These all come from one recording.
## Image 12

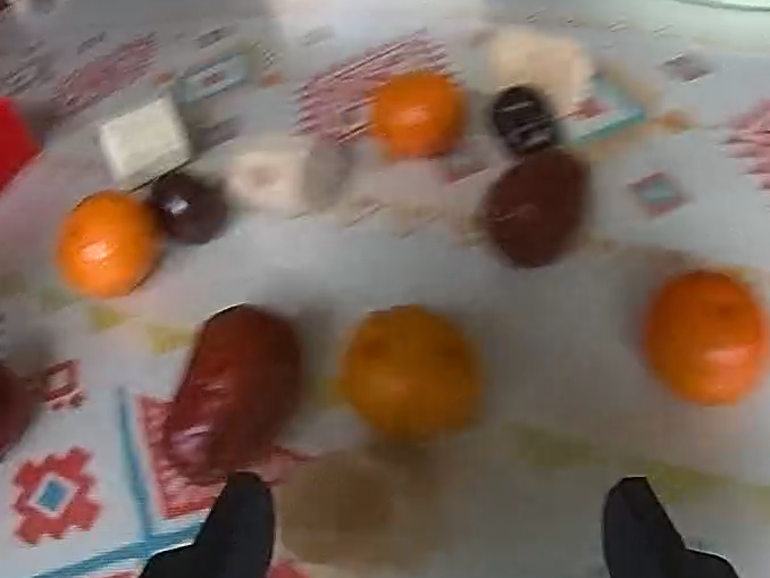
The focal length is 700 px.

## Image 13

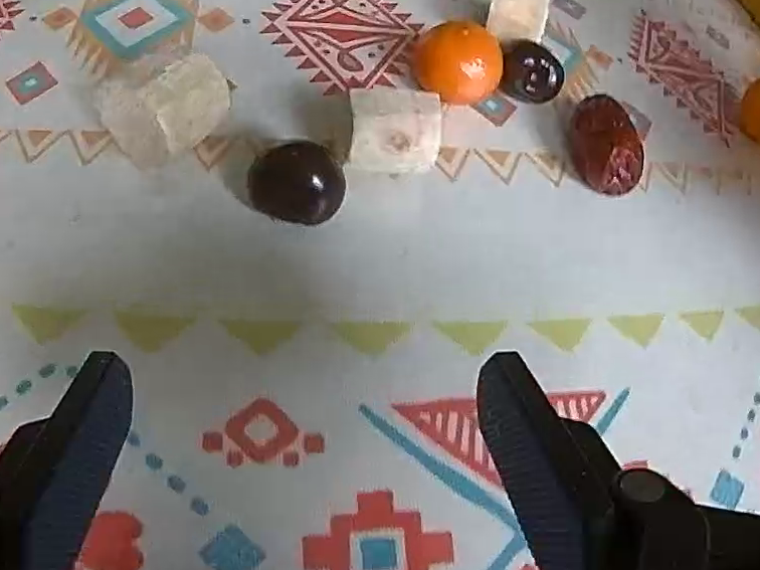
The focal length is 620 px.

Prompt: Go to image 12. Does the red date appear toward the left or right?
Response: left

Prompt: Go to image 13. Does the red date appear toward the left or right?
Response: right

